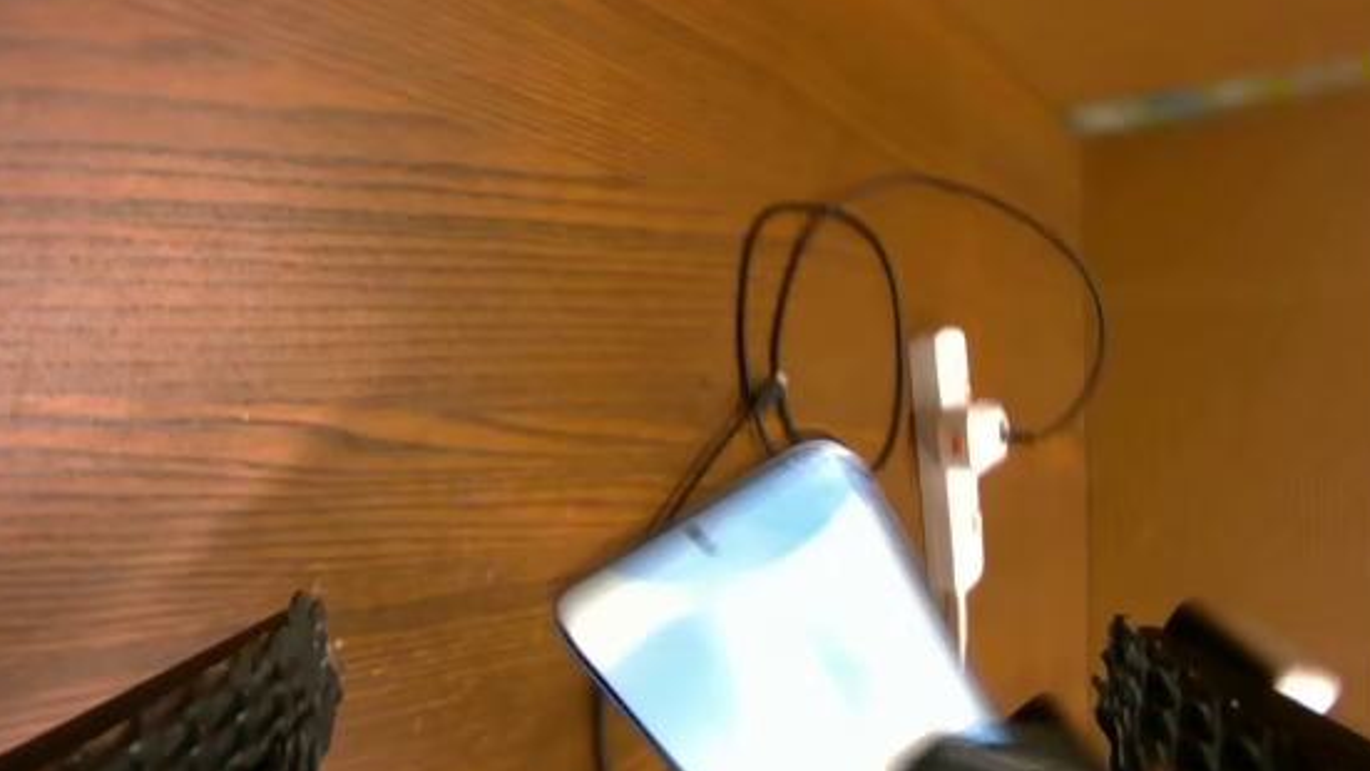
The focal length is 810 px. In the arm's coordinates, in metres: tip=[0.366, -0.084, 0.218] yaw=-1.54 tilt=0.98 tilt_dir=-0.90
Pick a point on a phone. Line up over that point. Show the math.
Phone: at (757, 632)
Where the gripper would land: (133, 505)
Offset right in the image ≈ 0.084 m
Offset up in the image ≈ -0.024 m
Image right, in the arm's axes = (cos(yaw), sin(yaw)) = (cos(-1.54), sin(-1.54)) = (0.031, -1.000)
Image up, in the arm's axes = (-sin(yaw), cos(yaw)) = (1.000, 0.031)
Move = offset right × image right + offset up × image up = 0.084 × (0.031, -1.000) + (-0.024) × (1.000, 0.031) = (-0.021, -0.085) m
New position = tip + move = (0.366, -0.084) + (-0.021, -0.085) = (0.345, -0.169) m
Distance to move = √((-0.021)² + (-0.085)²) = 0.088 m
Lined up already (within 0.02 m)? 0.088 ≥ 0.02, so no
